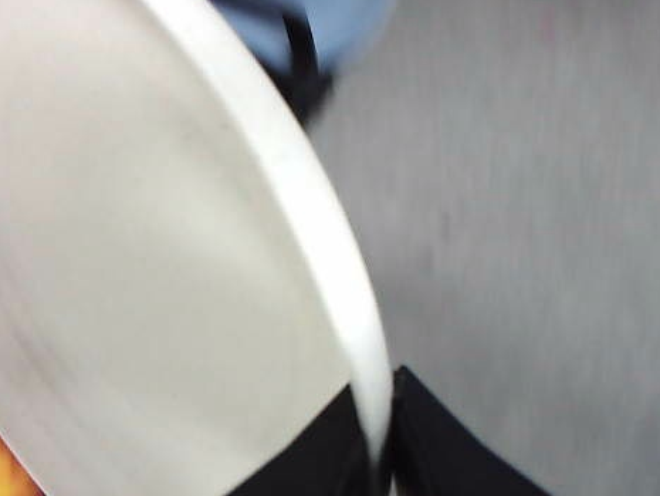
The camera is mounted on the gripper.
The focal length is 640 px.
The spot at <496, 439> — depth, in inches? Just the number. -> 13.9
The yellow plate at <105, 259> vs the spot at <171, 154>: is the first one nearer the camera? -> no
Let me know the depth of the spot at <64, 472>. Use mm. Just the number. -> 201
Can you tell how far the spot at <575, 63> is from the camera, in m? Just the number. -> 0.406
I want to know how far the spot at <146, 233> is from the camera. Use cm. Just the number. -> 15.3
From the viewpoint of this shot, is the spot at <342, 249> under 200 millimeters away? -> yes
